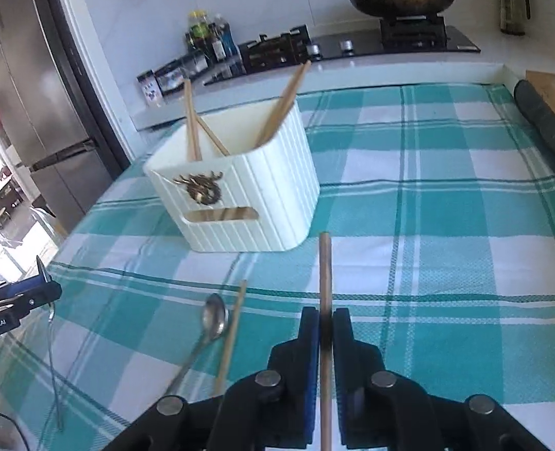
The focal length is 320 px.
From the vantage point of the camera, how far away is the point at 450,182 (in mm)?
338

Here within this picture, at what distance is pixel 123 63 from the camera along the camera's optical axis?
0.831 meters

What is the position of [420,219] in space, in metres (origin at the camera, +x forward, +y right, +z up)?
(0.313, 0.151, 0.007)

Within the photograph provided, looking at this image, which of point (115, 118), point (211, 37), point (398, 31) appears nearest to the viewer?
point (398, 31)

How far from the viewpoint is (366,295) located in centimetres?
27.0

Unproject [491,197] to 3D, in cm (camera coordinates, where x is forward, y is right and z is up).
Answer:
(29.8, 23.9, 3.3)

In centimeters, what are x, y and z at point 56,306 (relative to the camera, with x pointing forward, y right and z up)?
(40.5, -36.0, -12.3)

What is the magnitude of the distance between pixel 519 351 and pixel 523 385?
3.0 centimetres

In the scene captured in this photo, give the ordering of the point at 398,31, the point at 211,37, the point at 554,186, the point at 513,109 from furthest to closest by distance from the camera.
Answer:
1. the point at 211,37
2. the point at 398,31
3. the point at 513,109
4. the point at 554,186

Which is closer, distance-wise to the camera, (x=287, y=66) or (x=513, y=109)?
(x=513, y=109)

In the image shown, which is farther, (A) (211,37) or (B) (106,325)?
(A) (211,37)

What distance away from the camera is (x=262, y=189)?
11.35 inches

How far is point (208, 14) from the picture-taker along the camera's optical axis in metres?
1.118

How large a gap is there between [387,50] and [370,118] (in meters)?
0.275

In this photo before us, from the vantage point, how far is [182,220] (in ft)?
1.150

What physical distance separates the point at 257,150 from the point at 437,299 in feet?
0.657

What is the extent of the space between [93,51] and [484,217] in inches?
40.09

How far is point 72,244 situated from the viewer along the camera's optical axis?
20.80 inches

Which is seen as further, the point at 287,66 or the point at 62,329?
the point at 287,66

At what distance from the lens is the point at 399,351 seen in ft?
0.723

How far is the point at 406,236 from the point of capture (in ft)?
0.994

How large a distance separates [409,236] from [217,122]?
0.886 ft

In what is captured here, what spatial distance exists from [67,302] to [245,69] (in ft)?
2.521
